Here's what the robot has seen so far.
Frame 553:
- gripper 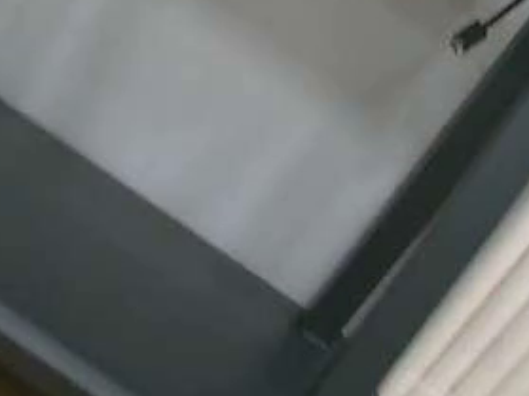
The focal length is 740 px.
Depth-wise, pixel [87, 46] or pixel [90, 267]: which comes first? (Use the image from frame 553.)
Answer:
pixel [90, 267]
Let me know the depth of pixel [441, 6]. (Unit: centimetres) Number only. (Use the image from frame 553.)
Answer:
86.1
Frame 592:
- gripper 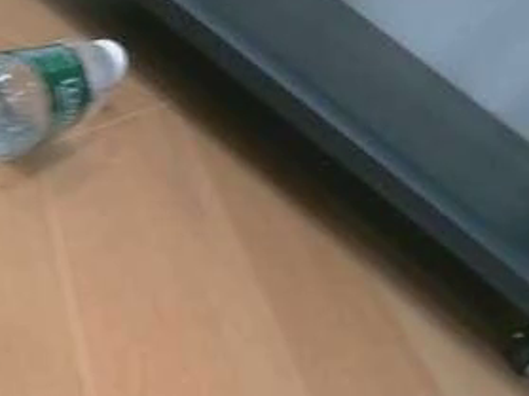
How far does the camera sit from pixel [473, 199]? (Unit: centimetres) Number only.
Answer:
59.1
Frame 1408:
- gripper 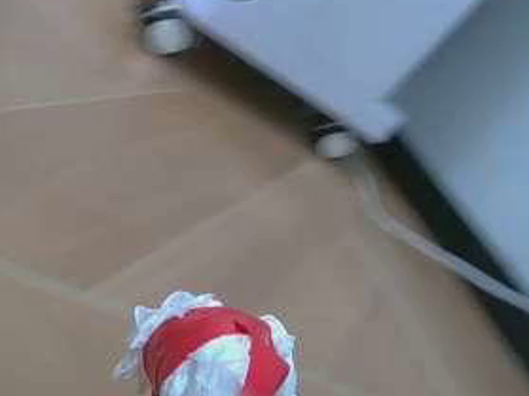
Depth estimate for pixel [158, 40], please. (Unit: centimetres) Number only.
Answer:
81.3
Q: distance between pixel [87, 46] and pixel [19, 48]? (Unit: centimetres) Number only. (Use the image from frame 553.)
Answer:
8.3
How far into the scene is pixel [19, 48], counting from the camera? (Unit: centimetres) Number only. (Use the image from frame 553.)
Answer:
87.2
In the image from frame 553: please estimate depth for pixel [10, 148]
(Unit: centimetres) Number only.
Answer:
72.0
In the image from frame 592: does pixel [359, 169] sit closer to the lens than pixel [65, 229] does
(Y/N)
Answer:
N
